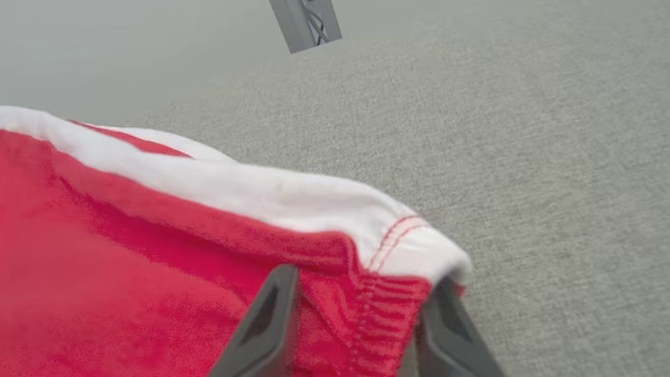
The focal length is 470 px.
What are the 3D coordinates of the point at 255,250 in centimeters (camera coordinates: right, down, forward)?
(-2.3, 1.8, 13.6)

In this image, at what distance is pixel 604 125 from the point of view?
16.1cm

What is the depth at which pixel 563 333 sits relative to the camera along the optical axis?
10.7cm

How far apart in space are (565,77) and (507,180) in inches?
2.70

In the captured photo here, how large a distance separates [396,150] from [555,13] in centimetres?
13.2

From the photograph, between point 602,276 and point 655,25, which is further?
point 655,25

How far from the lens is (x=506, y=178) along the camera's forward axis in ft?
0.51

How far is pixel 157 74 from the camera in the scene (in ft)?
2.08

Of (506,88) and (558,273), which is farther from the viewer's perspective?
(506,88)

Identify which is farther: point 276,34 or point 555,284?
point 276,34

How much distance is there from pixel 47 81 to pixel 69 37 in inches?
2.91

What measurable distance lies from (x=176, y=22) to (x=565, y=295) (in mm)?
588

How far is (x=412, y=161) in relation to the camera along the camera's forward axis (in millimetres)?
175

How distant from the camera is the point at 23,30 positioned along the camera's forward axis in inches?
23.25

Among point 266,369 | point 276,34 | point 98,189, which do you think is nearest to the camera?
point 266,369

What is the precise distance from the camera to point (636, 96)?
169mm

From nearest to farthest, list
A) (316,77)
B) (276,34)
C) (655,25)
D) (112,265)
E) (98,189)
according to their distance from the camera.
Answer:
1. (112,265)
2. (98,189)
3. (655,25)
4. (316,77)
5. (276,34)

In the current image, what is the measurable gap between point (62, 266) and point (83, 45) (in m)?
0.53

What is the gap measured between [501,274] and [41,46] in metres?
0.66

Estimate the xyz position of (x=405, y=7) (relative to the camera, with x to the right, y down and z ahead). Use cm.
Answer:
(8.7, -22.1, 59.6)

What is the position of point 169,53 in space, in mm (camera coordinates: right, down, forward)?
(-210, -169, 617)

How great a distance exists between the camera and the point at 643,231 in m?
0.12

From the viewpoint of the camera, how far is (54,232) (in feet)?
0.60
